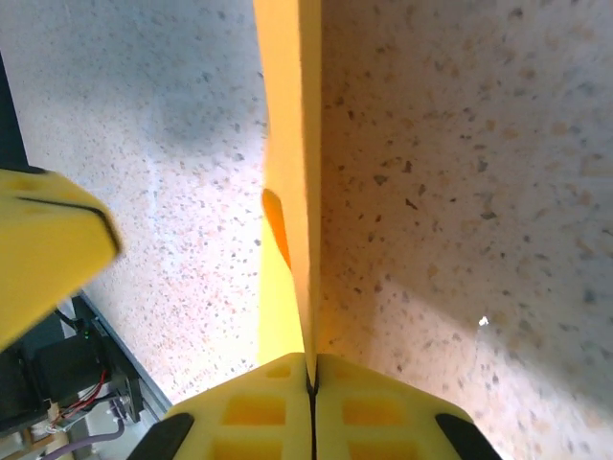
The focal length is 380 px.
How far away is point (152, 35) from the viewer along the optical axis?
186 millimetres

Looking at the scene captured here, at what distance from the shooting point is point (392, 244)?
112 mm

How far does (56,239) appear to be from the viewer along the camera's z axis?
90 mm

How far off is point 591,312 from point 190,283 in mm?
198

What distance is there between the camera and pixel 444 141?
9.2 cm

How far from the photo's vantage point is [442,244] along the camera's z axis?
0.328 ft

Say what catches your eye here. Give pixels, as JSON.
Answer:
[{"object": "sheet", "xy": [288, 144]}]

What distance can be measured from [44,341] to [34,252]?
44.8cm

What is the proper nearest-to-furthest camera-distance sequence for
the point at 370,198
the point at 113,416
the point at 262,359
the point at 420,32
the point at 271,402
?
the point at 271,402 → the point at 420,32 → the point at 370,198 → the point at 262,359 → the point at 113,416

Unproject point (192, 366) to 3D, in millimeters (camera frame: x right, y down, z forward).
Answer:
(-79, 91, 256)

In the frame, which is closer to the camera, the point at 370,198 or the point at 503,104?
the point at 503,104

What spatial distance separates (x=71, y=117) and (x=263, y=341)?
0.286 metres

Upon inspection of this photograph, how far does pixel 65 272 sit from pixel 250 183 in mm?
79

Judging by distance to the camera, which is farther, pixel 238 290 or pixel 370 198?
pixel 238 290

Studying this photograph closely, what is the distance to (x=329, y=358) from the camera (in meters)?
0.085

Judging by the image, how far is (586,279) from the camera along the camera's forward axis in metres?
0.078

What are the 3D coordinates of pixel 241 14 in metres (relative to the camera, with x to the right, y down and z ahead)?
(-0.024, -0.079, 0.134)

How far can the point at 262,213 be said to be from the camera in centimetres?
15.5
